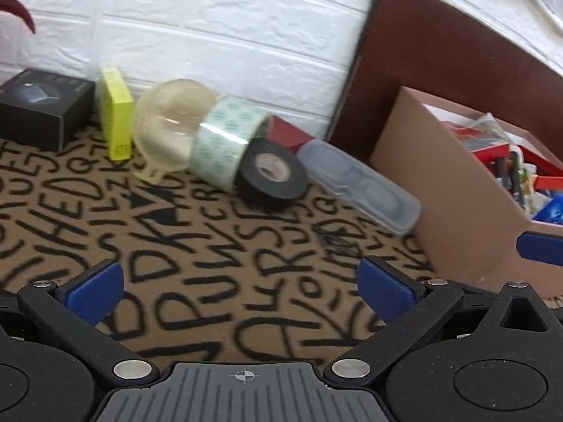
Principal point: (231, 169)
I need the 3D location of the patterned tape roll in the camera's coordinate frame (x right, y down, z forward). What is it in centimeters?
(-1.5, -3.5, 33.4)
